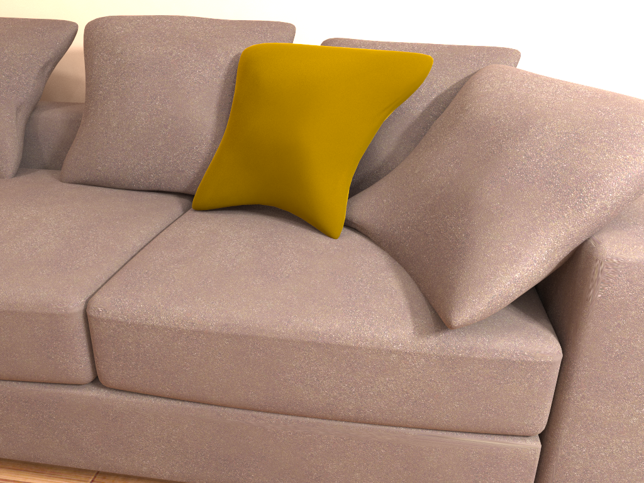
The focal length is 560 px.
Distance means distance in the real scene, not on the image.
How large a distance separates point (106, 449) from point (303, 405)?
1.75 ft

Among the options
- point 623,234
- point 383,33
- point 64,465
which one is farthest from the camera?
point 383,33

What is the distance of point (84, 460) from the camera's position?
4.58 feet

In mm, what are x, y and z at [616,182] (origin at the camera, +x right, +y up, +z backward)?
(544, 109, -1031)

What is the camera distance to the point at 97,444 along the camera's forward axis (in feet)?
4.50

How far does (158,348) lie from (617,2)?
2.07m

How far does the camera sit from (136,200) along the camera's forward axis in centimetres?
180

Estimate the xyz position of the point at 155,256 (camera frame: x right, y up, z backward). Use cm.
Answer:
(-42, -4, -141)

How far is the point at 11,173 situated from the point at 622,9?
92.7 inches

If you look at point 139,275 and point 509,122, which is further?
point 139,275

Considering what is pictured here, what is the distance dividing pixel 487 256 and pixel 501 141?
283 mm

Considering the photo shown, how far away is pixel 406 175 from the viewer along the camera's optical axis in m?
1.43

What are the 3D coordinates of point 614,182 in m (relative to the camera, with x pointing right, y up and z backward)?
(0.54, 0.11, -1.03)

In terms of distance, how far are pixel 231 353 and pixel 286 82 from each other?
0.77m

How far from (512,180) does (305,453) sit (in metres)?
0.76

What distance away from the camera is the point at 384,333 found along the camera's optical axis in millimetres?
1140

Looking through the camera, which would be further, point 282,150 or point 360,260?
point 282,150

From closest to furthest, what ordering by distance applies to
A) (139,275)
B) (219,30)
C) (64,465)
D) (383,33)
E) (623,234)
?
(623,234)
(139,275)
(64,465)
(219,30)
(383,33)

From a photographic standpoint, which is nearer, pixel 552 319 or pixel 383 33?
pixel 552 319

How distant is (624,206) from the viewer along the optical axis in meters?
1.05

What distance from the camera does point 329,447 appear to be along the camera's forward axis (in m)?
1.27

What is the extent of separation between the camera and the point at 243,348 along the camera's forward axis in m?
1.19

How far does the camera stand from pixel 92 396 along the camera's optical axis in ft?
4.31
